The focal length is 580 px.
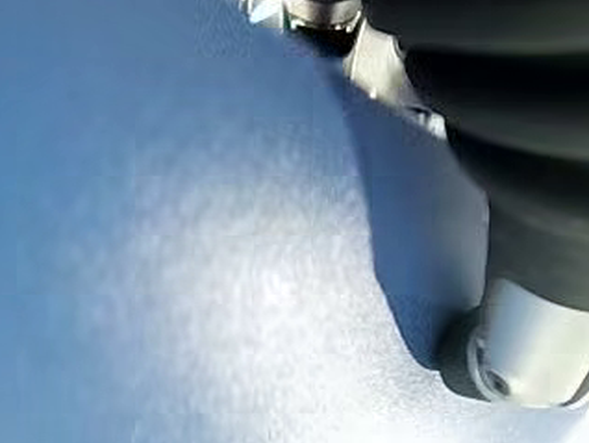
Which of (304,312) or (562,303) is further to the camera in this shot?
(304,312)

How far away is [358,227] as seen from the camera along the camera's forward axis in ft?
0.328

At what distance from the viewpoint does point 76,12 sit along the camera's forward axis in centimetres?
7.3

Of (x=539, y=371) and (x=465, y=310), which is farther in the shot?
(x=465, y=310)

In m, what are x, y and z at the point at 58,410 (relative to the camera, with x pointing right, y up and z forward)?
(-0.034, -0.027, 0.080)

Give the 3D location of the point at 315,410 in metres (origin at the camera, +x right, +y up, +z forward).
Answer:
(0.004, -0.037, 0.110)

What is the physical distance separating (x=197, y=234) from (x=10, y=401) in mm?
35

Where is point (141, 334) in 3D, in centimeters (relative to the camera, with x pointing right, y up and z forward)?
(-2.3, -1.7, 8.6)

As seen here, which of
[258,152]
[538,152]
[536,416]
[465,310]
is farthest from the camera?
[536,416]

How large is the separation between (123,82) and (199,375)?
0.047 metres

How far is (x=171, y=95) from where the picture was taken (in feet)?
0.265

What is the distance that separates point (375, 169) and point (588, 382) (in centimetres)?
5.0

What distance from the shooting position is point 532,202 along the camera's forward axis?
71 mm

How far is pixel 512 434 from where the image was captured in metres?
0.139

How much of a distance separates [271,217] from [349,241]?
1.5 centimetres

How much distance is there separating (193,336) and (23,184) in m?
0.035

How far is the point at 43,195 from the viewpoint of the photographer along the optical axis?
7.3 cm

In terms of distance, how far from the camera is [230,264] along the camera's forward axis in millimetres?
92

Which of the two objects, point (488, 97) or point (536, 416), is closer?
point (488, 97)

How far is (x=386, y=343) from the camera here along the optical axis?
0.111 m

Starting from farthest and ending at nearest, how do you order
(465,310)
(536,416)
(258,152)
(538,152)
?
1. (536,416)
2. (465,310)
3. (258,152)
4. (538,152)

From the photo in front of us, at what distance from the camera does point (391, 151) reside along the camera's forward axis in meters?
0.099
